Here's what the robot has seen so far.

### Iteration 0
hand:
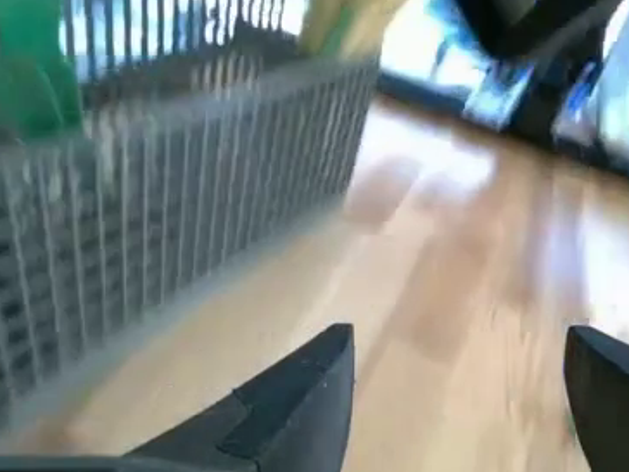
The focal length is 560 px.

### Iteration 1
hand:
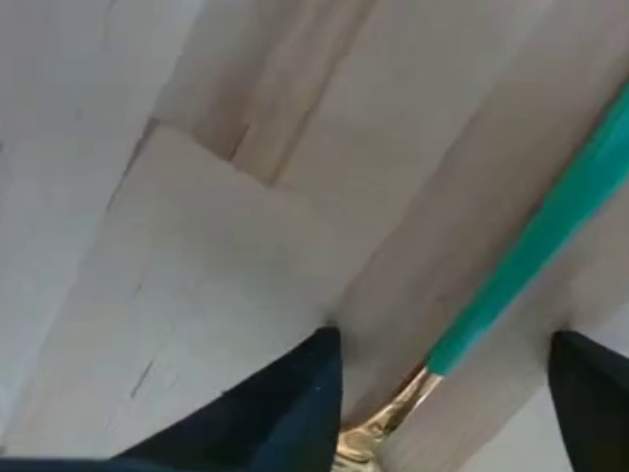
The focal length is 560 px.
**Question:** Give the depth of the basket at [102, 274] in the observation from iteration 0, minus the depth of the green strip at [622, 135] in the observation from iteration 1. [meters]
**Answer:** 0.17 m

